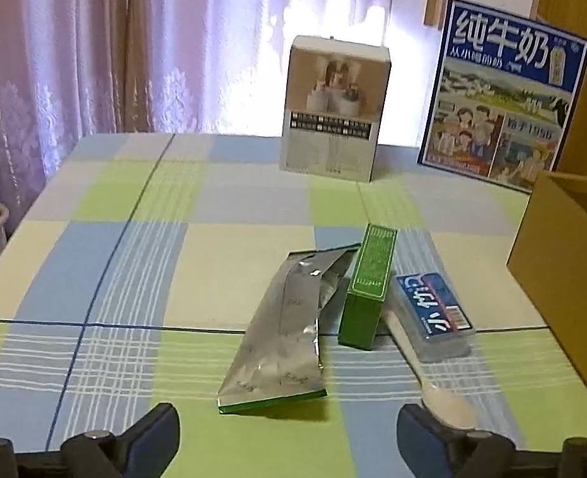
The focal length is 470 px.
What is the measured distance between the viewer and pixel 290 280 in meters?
0.377

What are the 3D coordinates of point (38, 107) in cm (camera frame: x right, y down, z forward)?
(-86.7, -47.5, 140.9)

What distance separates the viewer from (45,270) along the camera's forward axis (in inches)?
17.44

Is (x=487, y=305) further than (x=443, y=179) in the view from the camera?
No

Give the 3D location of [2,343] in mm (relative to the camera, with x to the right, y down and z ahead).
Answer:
(-261, 85, 355)

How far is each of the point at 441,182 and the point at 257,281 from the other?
383 mm

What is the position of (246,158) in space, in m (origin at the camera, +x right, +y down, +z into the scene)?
(-0.070, -0.121, 0.698)

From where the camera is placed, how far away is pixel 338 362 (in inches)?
15.12

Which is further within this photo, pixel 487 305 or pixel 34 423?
pixel 487 305

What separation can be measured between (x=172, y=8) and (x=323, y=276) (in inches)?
51.16

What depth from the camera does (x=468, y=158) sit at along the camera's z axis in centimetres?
71.9

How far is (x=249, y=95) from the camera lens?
1.544m

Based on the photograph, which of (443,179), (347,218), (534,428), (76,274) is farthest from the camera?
(443,179)

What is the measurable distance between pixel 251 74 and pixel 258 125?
7.17 inches

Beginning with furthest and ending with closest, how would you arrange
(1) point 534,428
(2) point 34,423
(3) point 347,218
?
(3) point 347,218
(1) point 534,428
(2) point 34,423

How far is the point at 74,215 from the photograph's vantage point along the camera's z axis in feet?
1.751

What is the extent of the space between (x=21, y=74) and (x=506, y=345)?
1601mm

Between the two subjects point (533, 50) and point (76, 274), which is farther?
point (533, 50)

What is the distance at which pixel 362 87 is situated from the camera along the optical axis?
0.597m

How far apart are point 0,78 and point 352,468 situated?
64.59 inches

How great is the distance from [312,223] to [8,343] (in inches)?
14.16

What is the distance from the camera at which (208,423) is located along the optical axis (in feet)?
1.045

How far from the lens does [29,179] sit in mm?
1534
